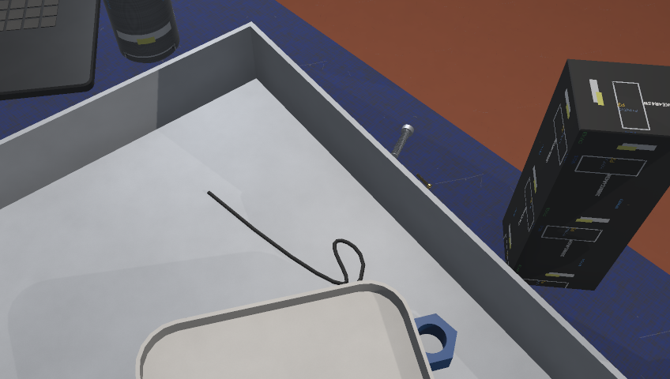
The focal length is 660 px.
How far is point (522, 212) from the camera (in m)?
0.54
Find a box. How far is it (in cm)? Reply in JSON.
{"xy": [590, 174], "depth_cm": 44.1}
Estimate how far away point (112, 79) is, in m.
0.71
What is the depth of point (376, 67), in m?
1.96
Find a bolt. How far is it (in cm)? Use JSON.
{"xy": [402, 140], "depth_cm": 65.5}
